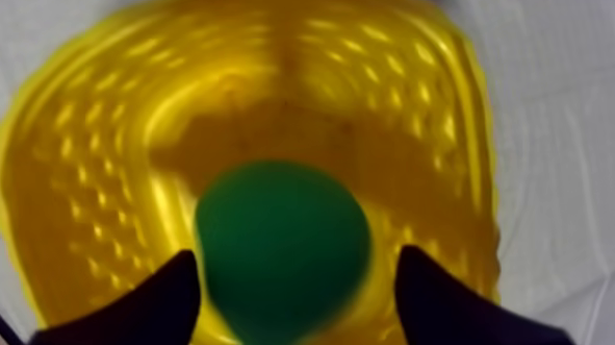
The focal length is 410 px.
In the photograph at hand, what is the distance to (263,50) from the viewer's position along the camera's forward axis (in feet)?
0.679

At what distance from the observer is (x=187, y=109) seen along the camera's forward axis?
0.704 feet

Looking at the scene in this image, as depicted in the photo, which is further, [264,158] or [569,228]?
[569,228]

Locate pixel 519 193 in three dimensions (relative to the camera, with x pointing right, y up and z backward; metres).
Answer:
(0.142, -0.014, -0.245)

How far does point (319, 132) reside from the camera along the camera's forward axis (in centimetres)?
22.4

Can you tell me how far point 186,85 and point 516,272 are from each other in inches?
9.89

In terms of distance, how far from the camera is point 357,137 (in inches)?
8.84

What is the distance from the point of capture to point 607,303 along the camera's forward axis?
0.276 metres

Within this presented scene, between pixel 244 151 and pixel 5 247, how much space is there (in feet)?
0.637

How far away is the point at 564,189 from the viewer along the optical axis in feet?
0.812

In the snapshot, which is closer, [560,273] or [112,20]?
[112,20]

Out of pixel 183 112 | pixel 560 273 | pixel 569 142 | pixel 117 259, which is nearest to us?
pixel 117 259

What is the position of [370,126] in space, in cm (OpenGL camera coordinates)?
(3.5, 2.5, -21.9)

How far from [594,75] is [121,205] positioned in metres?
0.320

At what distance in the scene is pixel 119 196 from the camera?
196mm

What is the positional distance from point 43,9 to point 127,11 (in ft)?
0.208

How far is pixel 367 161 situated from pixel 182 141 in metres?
0.104

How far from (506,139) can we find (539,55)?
6.2 cm

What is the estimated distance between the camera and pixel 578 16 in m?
0.223

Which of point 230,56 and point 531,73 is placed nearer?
point 230,56

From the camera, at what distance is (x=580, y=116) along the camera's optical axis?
0.779 ft

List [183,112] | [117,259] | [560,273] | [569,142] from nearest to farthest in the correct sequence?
1. [117,259]
2. [183,112]
3. [569,142]
4. [560,273]

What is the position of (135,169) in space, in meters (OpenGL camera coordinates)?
(-0.094, 0.002, -0.209)
